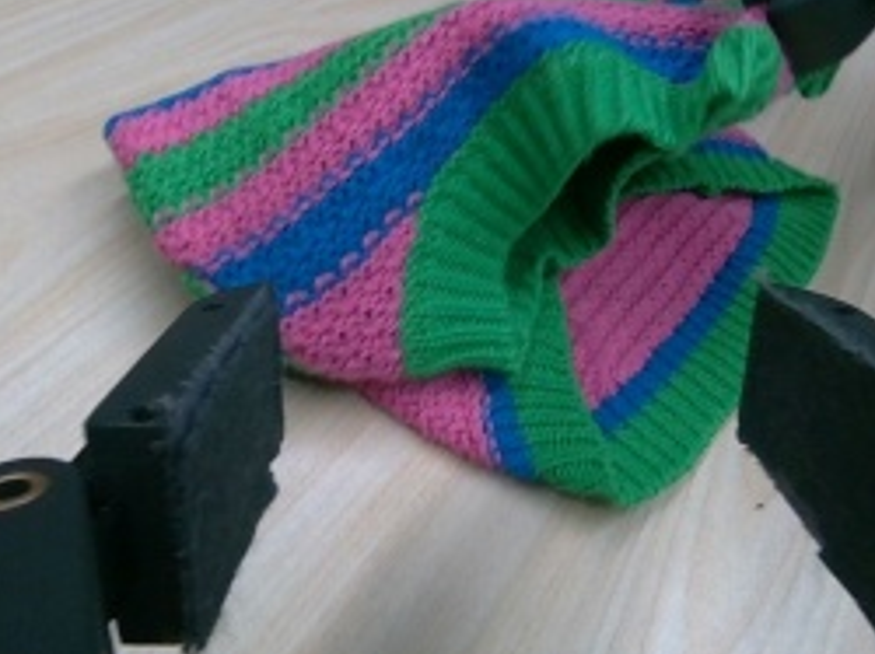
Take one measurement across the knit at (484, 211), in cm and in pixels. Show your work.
Real span ≈ 10.3 cm
Edges: (426, 15), (569, 491)
Span in pixels = sqrt((569 - 426)^2 + (491 - 15)^2) = 497 px
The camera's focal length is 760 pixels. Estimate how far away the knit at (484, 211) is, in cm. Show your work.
Depth = focal length * real span / span in pixels = 760 * 10.3 / 497 = 15.8 cm
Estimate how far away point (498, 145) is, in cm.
15.5
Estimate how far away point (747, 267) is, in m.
0.217
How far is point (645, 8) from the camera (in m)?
0.161
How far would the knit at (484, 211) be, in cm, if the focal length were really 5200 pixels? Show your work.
Depth = focal length * real span / span in pixels = 5200 * 10.3 / 497 = 107.8 cm
